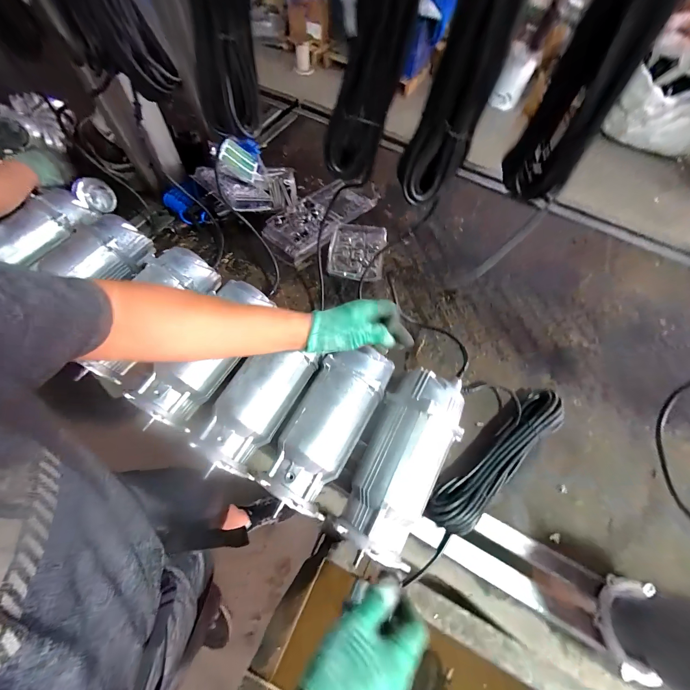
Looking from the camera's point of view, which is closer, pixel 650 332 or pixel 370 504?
pixel 370 504

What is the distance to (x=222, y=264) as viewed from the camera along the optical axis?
2.517 feet

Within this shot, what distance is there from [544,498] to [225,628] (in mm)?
1173

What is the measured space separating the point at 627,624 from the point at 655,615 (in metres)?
0.051

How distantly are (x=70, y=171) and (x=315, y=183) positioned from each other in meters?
0.668

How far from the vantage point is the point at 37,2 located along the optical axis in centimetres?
50.5

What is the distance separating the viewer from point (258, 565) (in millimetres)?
1174

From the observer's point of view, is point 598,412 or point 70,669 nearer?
point 70,669

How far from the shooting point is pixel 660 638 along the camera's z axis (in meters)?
0.418

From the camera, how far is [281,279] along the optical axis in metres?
0.758

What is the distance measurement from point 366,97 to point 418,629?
1.957 ft

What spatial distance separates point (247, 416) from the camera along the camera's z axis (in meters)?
0.494

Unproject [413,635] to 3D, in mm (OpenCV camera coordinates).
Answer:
(71, 303, 307)

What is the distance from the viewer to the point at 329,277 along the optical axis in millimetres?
795

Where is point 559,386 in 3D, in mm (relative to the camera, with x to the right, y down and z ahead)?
(498, 96, 682)

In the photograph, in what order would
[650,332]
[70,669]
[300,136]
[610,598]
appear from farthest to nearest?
[300,136] > [650,332] > [610,598] > [70,669]

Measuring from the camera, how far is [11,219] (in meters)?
0.640

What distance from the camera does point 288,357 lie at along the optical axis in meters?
0.536

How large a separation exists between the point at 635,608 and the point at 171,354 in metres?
0.793

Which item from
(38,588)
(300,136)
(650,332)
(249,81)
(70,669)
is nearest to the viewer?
(38,588)

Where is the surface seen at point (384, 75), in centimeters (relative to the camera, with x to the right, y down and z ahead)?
(4.3, -29.3, 32.0)

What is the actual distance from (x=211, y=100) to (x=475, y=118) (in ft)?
1.488

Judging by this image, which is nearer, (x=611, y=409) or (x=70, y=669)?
(x=70, y=669)
